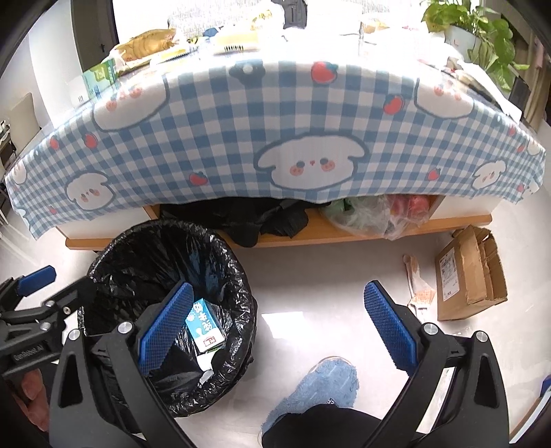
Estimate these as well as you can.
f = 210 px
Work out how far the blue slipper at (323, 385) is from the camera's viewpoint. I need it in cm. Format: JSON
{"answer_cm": 33.0}
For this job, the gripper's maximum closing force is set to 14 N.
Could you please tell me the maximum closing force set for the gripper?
The maximum closing force is set to 14 N.
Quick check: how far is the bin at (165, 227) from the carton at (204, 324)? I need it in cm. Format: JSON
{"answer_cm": 23.6}
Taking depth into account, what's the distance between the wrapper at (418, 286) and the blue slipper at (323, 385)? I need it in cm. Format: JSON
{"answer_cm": 34.7}
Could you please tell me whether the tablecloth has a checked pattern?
Yes, the tablecloth is checked.
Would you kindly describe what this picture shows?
A two-fingered gripper with blue pads faces a cluttered table with a patterned cloth, with a black-lined bin and an open cardboard box on the pale floor below.
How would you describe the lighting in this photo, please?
Bright, with some glare
